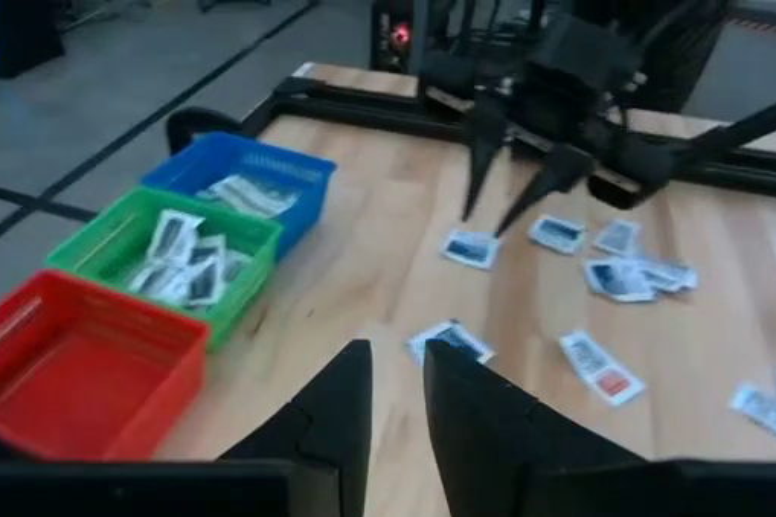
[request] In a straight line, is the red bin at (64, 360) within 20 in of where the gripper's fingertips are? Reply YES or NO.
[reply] YES
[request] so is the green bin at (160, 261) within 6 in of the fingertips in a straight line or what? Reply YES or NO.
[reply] NO
